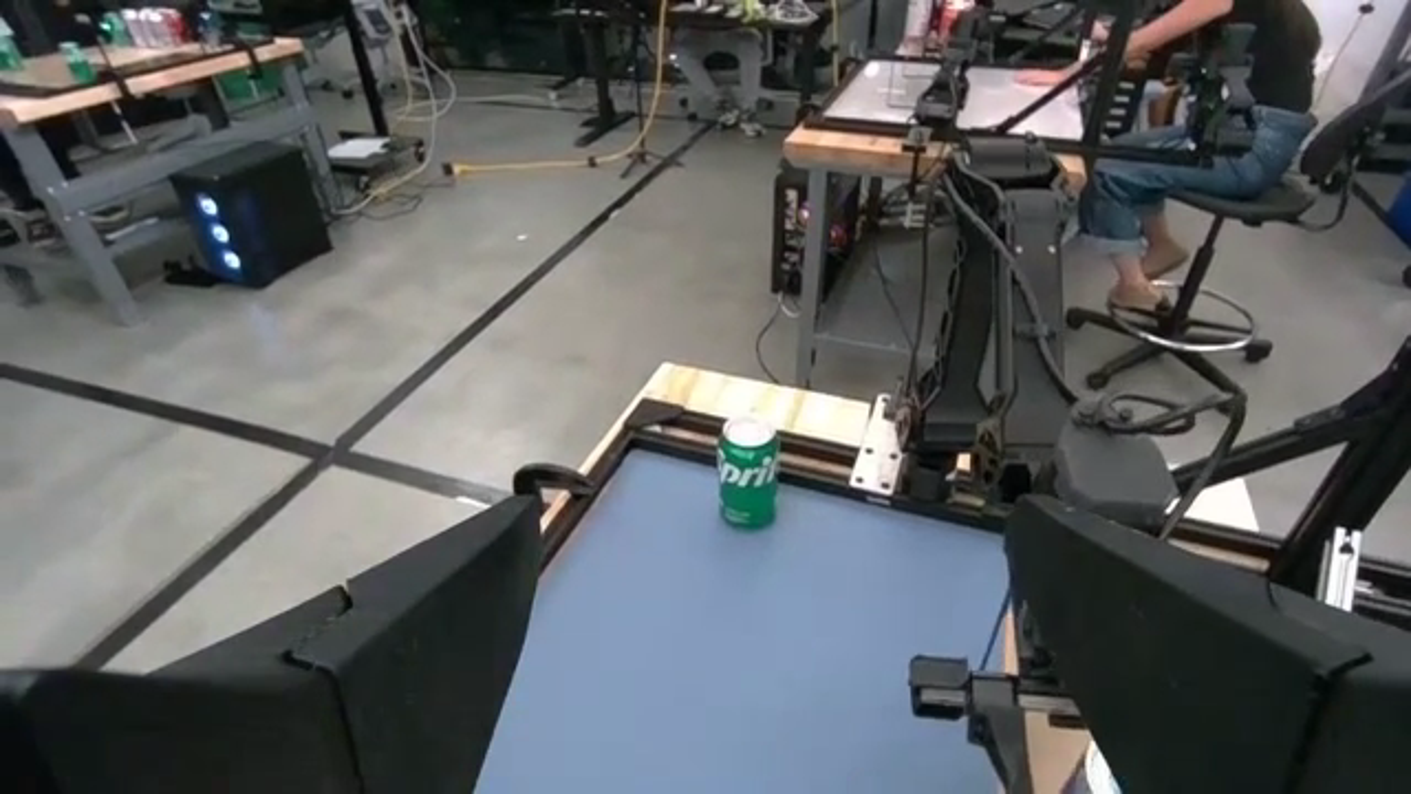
From the image, the width of the green Sprite can seen at 746,453 is estimated at 0.2 ft.
Seen from the camera, of the green Sprite can seen at 746,453 and the black box seen at 248,197 the further one is the black box.
